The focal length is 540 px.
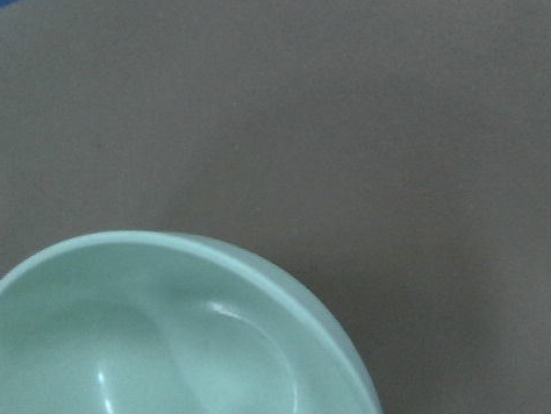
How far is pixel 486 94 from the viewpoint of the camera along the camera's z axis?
0.169 m

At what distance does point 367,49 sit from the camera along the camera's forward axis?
0.177 metres

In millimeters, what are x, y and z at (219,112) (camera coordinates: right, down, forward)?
(-20, -34, 193)

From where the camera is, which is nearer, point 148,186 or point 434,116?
point 434,116

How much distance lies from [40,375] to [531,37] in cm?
19.5

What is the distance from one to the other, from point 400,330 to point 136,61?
0.136 metres

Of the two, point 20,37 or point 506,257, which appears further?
point 20,37

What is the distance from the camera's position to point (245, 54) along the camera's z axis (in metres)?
0.187

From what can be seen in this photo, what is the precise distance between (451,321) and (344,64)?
0.311 ft

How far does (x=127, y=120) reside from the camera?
7.96 inches

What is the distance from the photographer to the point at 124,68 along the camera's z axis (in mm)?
200

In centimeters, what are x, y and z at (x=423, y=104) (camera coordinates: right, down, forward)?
(4.9, -3.4, 17.4)

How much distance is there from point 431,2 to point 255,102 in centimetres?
6.8

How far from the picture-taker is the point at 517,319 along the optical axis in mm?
176

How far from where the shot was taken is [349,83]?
7.07 inches

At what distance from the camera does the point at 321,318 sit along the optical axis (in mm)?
177

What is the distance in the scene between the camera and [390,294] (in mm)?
186

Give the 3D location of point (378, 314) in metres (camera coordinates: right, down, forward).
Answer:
(0.036, 0.038, 0.188)

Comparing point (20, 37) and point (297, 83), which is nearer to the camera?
point (297, 83)

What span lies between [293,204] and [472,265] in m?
0.064

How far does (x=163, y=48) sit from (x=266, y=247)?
8.1cm
